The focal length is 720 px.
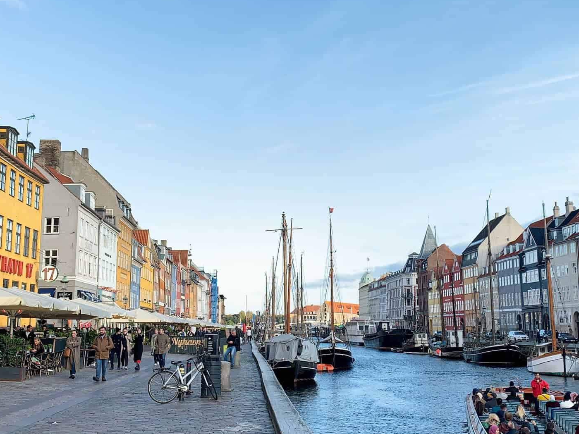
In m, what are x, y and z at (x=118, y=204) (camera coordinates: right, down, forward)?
(-18.22, -1.30, 76.03)

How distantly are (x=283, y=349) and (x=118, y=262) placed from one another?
3487cm

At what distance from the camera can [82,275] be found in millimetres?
58010

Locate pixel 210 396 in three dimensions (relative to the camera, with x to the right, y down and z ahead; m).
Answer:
(-2.25, 5.10, 20.43)

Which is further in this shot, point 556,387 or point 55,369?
point 556,387

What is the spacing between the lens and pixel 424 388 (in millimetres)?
43765

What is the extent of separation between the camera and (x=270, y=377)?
80.5 feet

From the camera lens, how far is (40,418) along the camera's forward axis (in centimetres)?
1517

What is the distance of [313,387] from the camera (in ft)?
145

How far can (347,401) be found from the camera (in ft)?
119

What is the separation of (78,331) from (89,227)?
24093mm

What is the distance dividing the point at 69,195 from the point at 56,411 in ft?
140

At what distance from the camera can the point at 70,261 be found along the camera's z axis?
55.7 m

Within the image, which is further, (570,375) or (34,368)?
(570,375)

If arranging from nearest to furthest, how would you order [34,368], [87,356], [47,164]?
1. [34,368]
2. [87,356]
3. [47,164]

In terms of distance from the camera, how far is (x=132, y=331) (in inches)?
2535

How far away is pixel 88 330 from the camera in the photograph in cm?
4018

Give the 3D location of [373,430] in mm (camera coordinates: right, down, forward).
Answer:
(2999, 7669, 25909)

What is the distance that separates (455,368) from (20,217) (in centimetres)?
3816

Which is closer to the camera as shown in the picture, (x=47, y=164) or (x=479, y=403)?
(x=479, y=403)

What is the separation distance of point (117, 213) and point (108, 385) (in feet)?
169

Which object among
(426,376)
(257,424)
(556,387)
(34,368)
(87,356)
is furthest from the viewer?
(426,376)

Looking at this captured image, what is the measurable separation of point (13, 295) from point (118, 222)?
5203 centimetres
